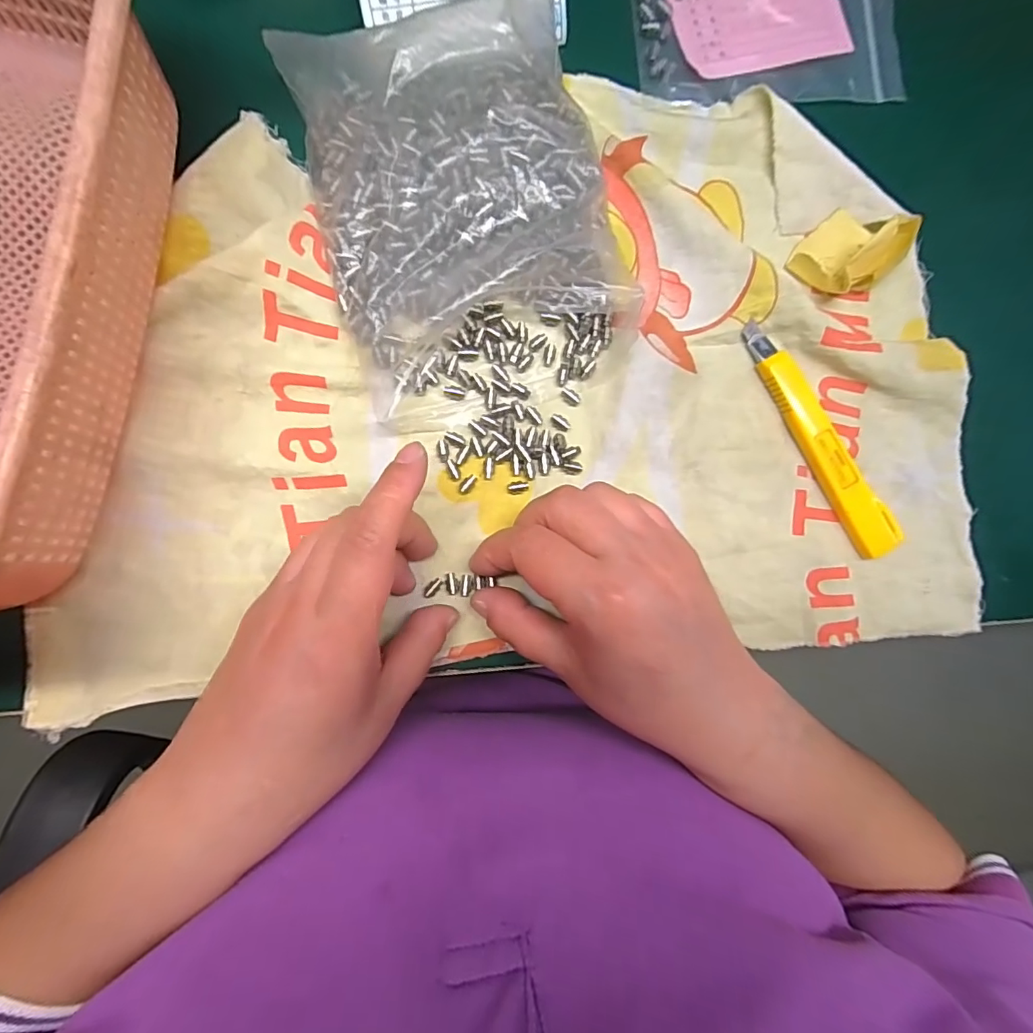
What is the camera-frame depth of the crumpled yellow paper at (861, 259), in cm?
25.5
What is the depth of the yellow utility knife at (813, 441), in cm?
25.6
